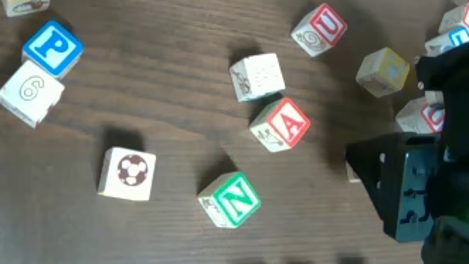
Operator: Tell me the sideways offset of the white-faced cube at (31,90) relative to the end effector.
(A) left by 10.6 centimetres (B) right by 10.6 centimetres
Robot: (A) left by 10.6 centimetres
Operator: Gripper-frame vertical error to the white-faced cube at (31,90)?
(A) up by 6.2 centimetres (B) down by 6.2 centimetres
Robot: (B) down by 6.2 centimetres
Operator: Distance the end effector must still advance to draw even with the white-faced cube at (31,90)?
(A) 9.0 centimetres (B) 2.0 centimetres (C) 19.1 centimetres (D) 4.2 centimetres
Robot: (C) 19.1 centimetres
